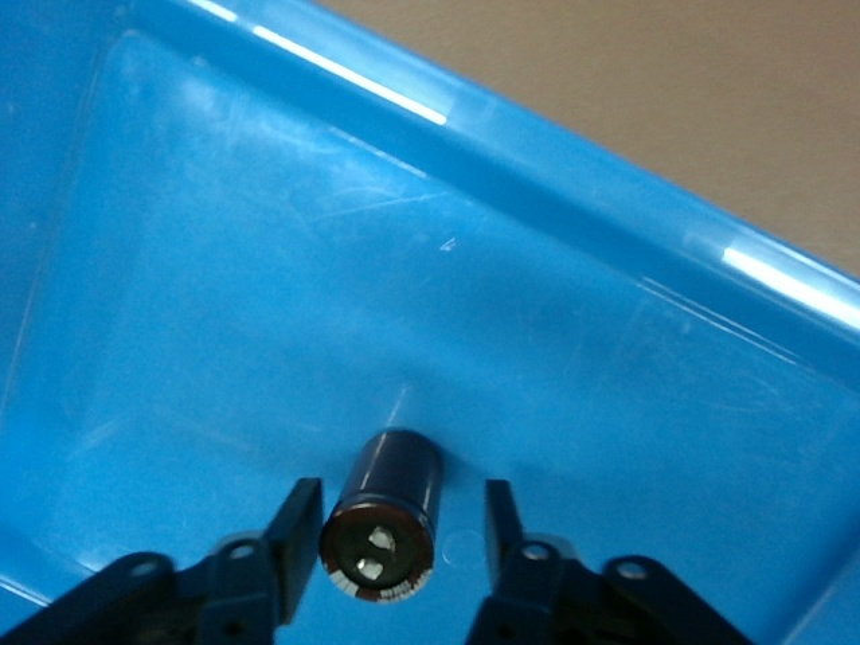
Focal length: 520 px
wrist view, how much up or down to line the jaws with the capacitor? Answer in a sentence.
On the wrist cam picture, the capacitor is away from where the fingers aim, vertically, by 2.1 centimeters up.
How much approach distance remains between the fingertips and the blue tray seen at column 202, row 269? Answer in a sentence.
To be level with the blue tray, the gripper must still advance 1.1 centimeters.
The blue tray — how much sideways and how much up or down to line up? Answer in a sentence.
The horizontal and vertical correction to target the blue tray is 6.5 centimeters left and 8.1 centimeters up.
Camera distance of the capacitor? Answer in a sentence.
Along the camera's viewing axis, the capacitor is 13.5 centimeters out.
